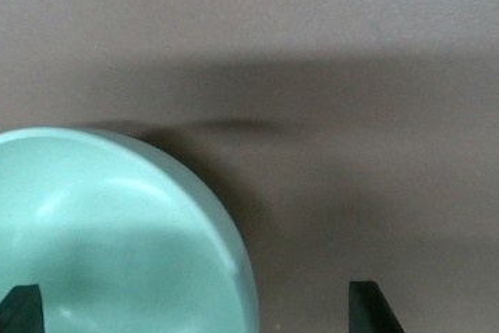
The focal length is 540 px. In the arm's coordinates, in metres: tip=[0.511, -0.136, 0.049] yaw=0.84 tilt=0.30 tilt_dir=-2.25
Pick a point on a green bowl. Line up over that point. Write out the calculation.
Green bowl: pixel (87, 215)
Spot straight below the gripper: (245, 228)
Gap right in the picture ~ -0.068 m
Gap up in the picture ~ 0.001 m
Picture right, in the arm's axes = (cos(yaw), sin(yaw)) = (cos(0.84), sin(0.84)) = (0.667, 0.745)
Picture up, in the arm's axes = (-sin(yaw), cos(yaw)) = (-0.745, 0.667)
Move = gap right * picture right + gap up * picture up = -0.068 * (0.667, 0.745) + 0.001 * (-0.745, 0.667) = (-0.046, -0.050) m
New position = tip + move = (0.511, -0.136) + (-0.046, -0.050) = (0.465, -0.186) m
Distance to move = sqrt((-0.046)**2 + (-0.050)**2) = 0.068 m
Lined up before moving (within 0.02 m)? 0.068 >= 0.02, so no
